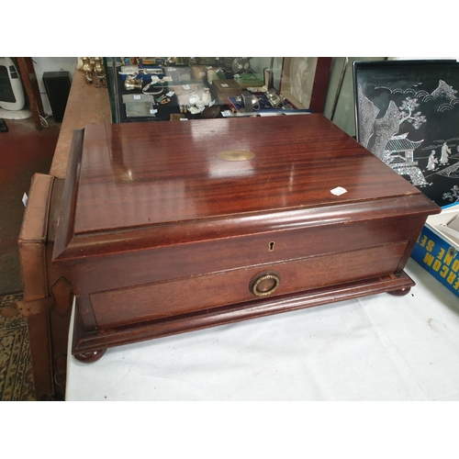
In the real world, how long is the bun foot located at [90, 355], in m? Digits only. 0.037
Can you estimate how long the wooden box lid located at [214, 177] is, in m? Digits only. 0.446
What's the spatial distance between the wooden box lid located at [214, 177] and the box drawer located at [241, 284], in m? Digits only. 0.138
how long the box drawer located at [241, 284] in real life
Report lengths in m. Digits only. 0.387
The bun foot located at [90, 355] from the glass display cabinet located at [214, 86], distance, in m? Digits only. 0.646
